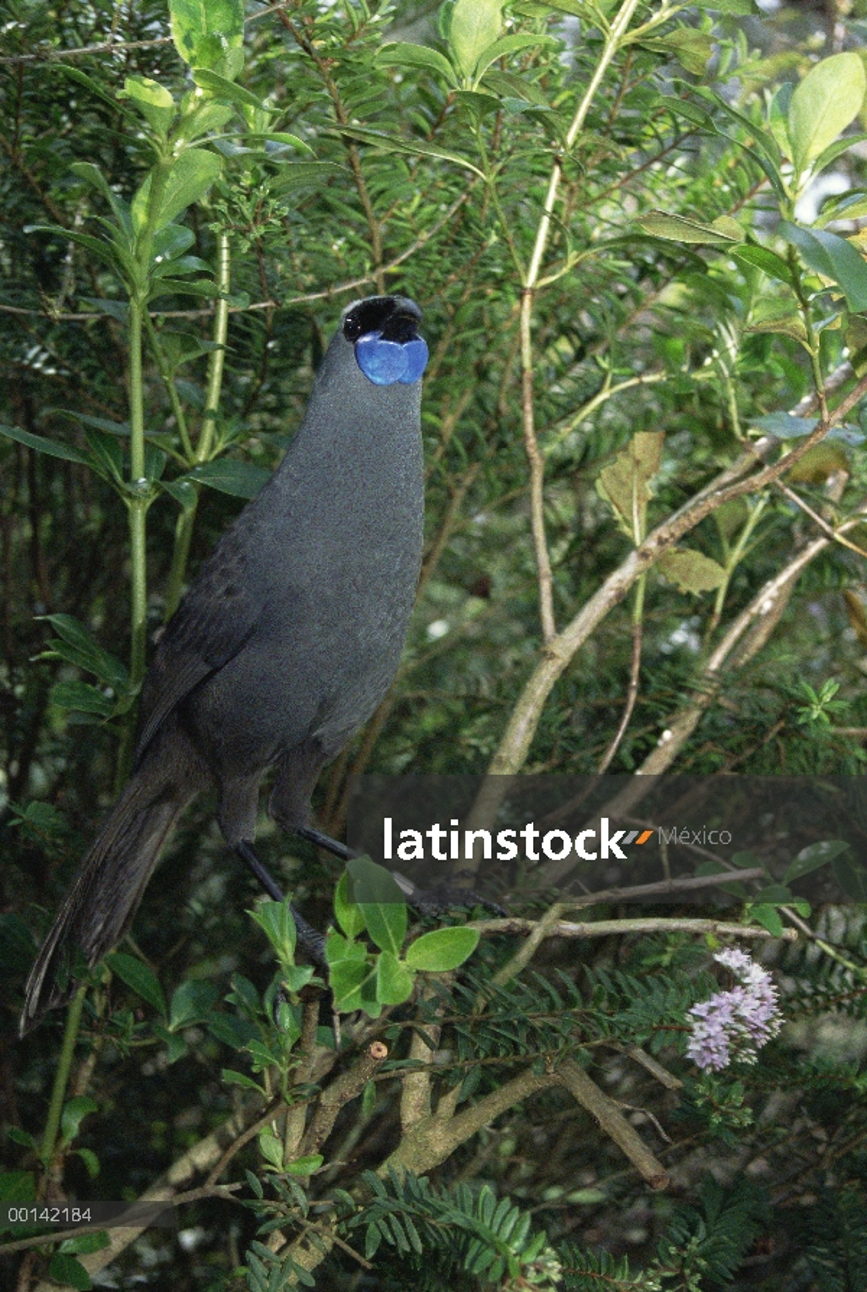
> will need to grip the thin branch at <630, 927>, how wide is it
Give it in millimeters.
6 mm
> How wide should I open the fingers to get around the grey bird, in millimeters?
105 mm
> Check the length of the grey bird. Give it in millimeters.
394 mm
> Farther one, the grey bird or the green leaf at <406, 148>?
The grey bird
